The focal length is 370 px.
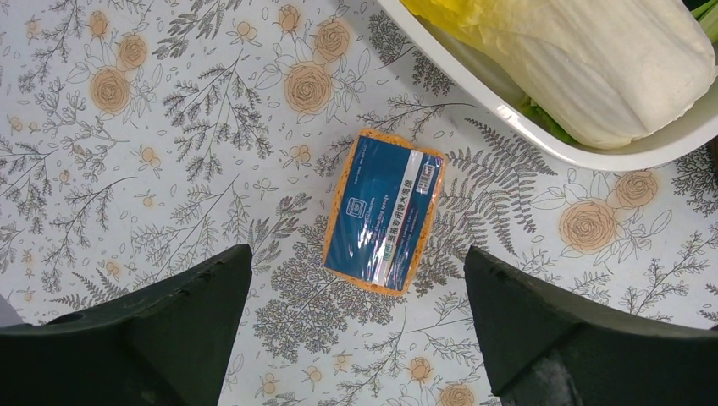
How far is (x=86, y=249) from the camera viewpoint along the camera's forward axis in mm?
345

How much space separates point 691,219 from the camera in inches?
10.06

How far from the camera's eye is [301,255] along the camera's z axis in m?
0.309

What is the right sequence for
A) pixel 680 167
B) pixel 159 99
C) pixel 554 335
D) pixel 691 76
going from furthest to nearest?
pixel 159 99, pixel 680 167, pixel 691 76, pixel 554 335

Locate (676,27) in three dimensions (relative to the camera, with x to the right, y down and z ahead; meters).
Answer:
(0.144, -0.082, 0.165)

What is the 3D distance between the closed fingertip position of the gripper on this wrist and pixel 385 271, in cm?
11.8

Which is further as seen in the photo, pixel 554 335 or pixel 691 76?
pixel 691 76

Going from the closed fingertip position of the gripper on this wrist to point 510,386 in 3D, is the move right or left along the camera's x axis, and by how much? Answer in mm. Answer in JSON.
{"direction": "right", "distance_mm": 45}

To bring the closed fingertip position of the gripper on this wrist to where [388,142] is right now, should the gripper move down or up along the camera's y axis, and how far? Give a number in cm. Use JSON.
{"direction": "up", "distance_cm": 6.3}

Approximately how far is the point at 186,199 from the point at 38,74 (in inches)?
7.11

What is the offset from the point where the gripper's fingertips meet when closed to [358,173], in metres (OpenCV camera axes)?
(0.001, -0.042, 0.108)

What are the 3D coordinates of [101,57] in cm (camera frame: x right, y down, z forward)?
(-22.8, -13.1, 31.6)

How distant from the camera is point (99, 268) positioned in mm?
346

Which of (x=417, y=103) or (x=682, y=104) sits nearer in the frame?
(x=682, y=104)

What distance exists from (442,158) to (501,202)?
0.217 ft

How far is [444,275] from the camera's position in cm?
29.1

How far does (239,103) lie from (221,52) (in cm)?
4.3

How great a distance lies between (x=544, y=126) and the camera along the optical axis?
0.230m

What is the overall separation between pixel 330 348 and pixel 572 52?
0.276 meters

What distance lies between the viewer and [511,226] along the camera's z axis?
0.277m

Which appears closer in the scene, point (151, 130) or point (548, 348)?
point (548, 348)

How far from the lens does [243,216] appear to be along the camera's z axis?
313 mm

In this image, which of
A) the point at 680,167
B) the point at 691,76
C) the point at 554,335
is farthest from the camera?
the point at 680,167

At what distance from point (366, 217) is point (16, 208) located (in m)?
0.353

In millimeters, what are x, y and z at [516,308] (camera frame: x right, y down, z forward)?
(42, 27, 98)

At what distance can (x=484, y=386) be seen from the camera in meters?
0.298

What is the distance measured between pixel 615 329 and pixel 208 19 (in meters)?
0.336
